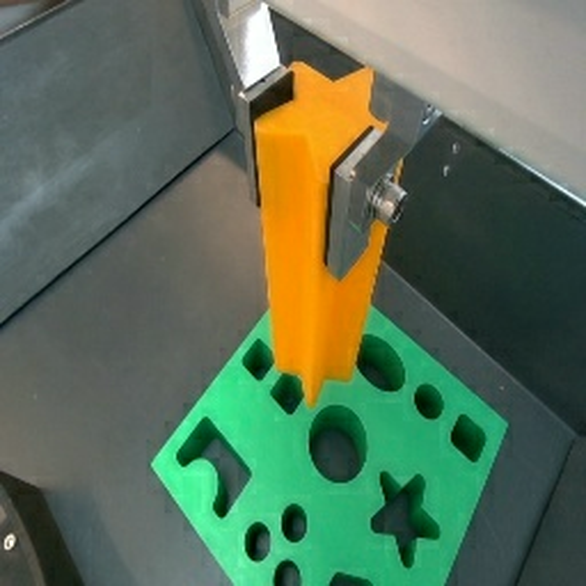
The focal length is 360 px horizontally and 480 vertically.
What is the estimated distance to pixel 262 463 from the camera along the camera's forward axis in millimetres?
322

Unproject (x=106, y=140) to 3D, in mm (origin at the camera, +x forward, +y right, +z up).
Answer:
(486, -247, 156)

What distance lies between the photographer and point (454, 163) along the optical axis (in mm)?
327

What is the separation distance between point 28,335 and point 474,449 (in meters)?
0.518

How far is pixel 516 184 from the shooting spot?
0.295m

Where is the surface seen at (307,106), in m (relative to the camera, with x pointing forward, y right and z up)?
(0.139, 0.008, 0.055)

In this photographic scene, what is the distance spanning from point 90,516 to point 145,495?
5.5 cm

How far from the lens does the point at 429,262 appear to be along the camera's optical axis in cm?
41.1

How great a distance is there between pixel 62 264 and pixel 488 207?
50.8cm

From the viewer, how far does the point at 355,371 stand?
0.358 meters

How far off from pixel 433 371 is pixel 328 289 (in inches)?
9.37

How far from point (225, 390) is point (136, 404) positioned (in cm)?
12.2

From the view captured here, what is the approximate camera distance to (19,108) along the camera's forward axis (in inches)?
16.48

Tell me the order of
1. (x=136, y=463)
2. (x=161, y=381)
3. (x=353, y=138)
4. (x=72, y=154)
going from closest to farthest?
(x=353, y=138) < (x=136, y=463) < (x=161, y=381) < (x=72, y=154)

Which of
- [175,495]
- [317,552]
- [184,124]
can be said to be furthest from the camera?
[184,124]

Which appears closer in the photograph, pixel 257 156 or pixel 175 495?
pixel 257 156

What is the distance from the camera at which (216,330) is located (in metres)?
0.436

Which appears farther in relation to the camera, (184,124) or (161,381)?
(184,124)

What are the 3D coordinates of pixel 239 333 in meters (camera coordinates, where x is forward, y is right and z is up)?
(0.434, -0.057, -0.037)

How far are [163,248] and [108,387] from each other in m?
0.157

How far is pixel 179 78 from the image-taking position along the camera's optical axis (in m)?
0.523

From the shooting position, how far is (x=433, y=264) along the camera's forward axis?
1.340ft

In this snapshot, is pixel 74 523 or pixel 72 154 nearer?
pixel 74 523
